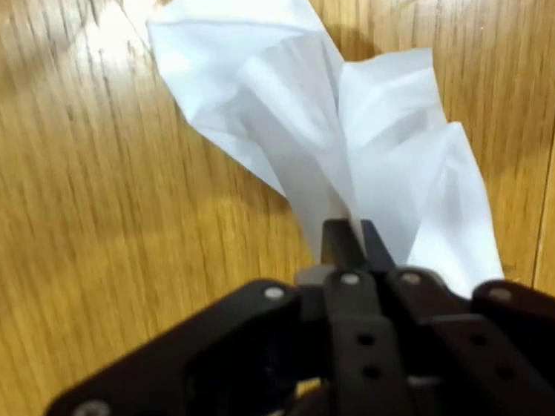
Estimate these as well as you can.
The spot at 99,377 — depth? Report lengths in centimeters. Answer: About 9.3 centimeters.
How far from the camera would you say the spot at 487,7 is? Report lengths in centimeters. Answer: About 21.6 centimeters.
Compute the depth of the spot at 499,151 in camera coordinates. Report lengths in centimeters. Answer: About 24.3 centimeters.
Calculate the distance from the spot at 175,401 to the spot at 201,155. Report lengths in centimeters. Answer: About 15.1 centimeters.
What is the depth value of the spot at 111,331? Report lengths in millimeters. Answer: About 265 millimeters.
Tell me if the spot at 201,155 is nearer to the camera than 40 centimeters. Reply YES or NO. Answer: YES.
